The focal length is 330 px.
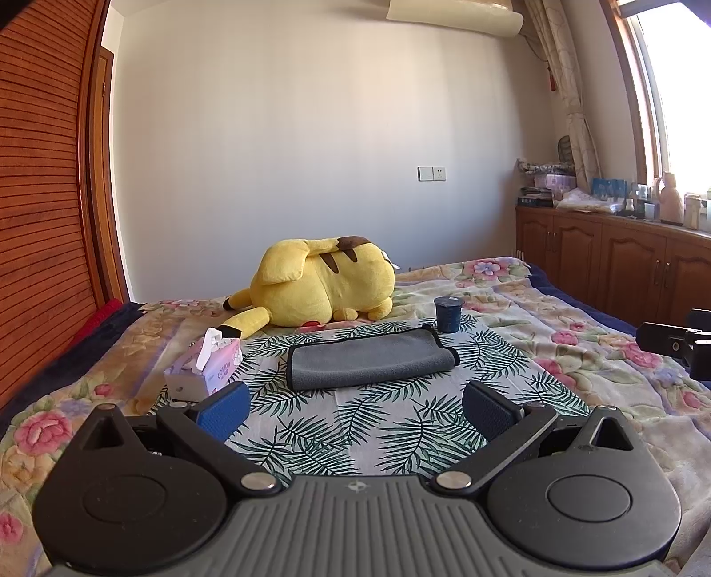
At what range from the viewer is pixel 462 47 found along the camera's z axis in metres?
1.510

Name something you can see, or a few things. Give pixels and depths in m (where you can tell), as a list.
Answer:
- tissue box (207,366): 0.488 m
- dark blue cup (448,314): 0.677 m
- wooden wardrobe (45,200)
- grey towel (371,361): 0.571 m
- yellow plush toy (320,282): 0.826 m
- palm-leaf cloth (356,426): 0.419 m

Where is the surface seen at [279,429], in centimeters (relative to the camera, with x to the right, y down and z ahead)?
(-10.9, 16.5, 41.9)

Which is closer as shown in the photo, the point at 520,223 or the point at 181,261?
the point at 181,261

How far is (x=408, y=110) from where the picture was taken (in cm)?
162.2

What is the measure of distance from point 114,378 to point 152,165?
1.526 meters

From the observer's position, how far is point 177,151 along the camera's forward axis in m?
1.505

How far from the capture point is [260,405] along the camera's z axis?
461 mm

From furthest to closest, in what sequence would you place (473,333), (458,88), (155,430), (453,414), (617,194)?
(458,88) > (617,194) > (473,333) > (453,414) > (155,430)

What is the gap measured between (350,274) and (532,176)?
5.132 ft

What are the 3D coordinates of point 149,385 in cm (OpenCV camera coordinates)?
(-41.1, 15.2, 54.2)

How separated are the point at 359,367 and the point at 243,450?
24.4cm

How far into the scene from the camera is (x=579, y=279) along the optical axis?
139.8 centimetres

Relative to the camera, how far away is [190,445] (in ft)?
0.228

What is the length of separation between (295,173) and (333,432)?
61.57 inches

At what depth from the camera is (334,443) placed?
38.8cm

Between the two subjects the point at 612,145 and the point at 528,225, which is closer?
the point at 612,145

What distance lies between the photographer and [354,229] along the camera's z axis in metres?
1.799
